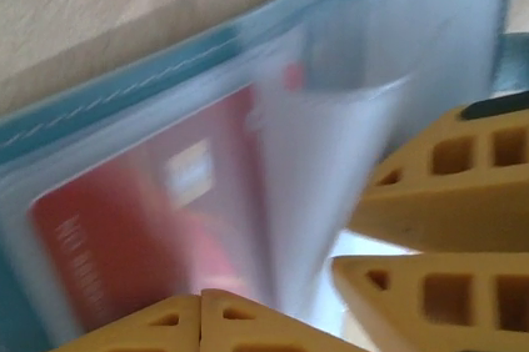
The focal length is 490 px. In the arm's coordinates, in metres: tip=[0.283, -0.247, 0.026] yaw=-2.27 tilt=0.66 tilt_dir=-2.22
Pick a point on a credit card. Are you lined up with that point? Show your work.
Credit card: pixel (126, 229)
Spot straight below the gripper: (178, 294)
Offset right in the image ~ -0.010 m
Offset up in the image ~ 0.019 m
Image right, in the arm's axes = (cos(yaw), sin(yaw)) = (cos(-2.27), sin(-2.27)) = (-0.644, -0.765)
Image up, in the arm's axes = (-sin(yaw), cos(yaw)) = (0.765, -0.644)
Move = offset right * image right + offset up * image up = -0.010 * (-0.644, -0.765) + 0.019 * (0.765, -0.644) = (0.021, -0.005) m
Goal = tip + move = (0.283, -0.247) + (0.021, -0.005) = (0.304, -0.252) m
Distance to move = sqrt(0.021**2 + (-0.005)**2) = 0.022 m
Lined up (within 0.02 m)? 0.022 >= 0.02, so no
